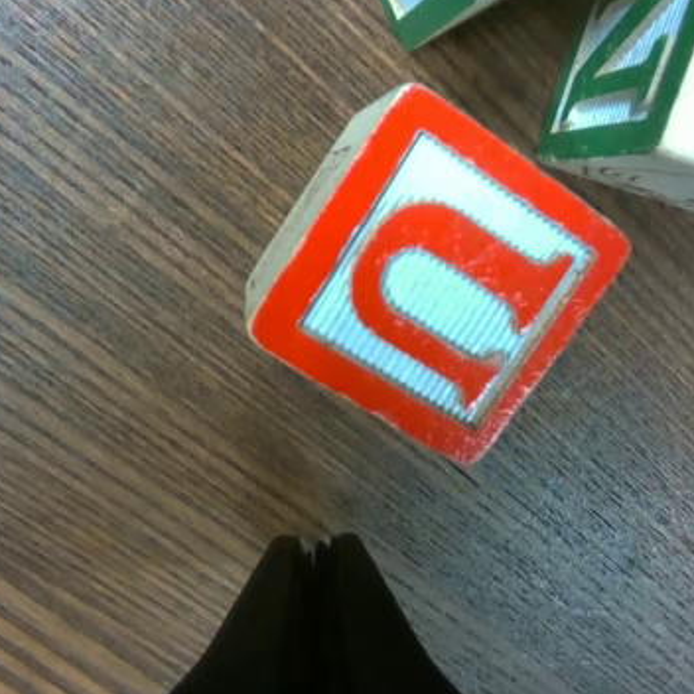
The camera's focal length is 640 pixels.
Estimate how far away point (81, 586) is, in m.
0.10
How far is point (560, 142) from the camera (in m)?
0.09
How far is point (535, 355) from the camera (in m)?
0.07
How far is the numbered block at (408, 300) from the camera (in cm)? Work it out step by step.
Actual span ≈ 3.0 cm
Endpoints: (342, 395), (515, 152)
Span in pixels = √((515 − 342)² + (395 − 152)²) = 298 px
Distance = focal length × actual span / span in pixels = 640 × 3.0 / 298 = 6.4 cm
